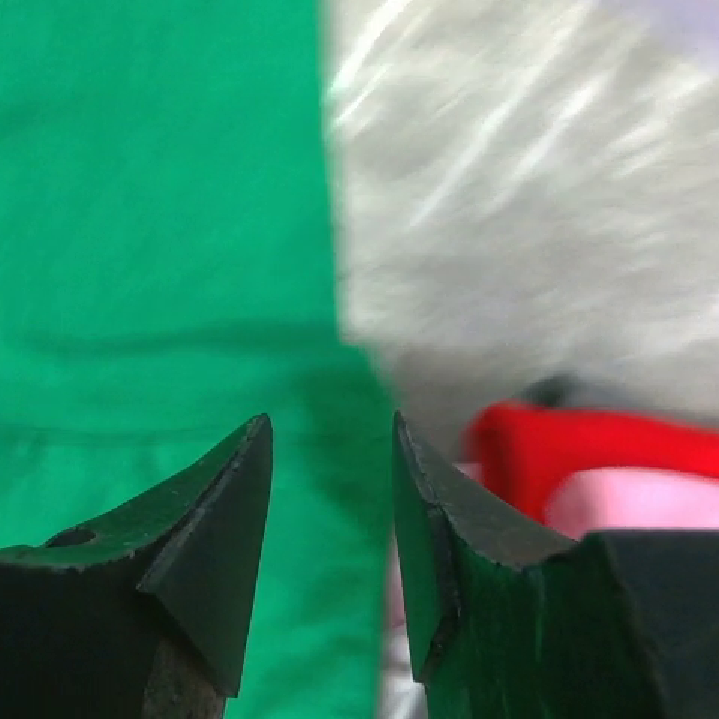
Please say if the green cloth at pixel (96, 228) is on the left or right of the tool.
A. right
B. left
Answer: B. left
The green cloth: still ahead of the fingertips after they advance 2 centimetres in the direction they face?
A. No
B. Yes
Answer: B. Yes
